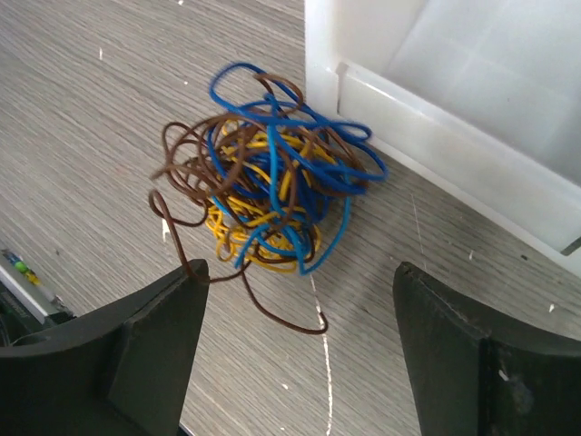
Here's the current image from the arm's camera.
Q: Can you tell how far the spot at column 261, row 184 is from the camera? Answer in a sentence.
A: It's roughly 144 mm from the lens.
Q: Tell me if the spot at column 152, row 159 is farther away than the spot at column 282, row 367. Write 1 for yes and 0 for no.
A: 1
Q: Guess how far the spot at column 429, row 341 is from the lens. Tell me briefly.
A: Somewhere near 105 mm.
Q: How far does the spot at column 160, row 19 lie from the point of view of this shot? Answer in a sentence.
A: That's 232 mm.
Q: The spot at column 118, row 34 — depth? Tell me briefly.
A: Close to 248 mm.
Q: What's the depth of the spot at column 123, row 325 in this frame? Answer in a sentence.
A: The spot at column 123, row 325 sits about 85 mm away.
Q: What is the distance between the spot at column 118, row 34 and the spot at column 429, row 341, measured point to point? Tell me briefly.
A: ~251 mm
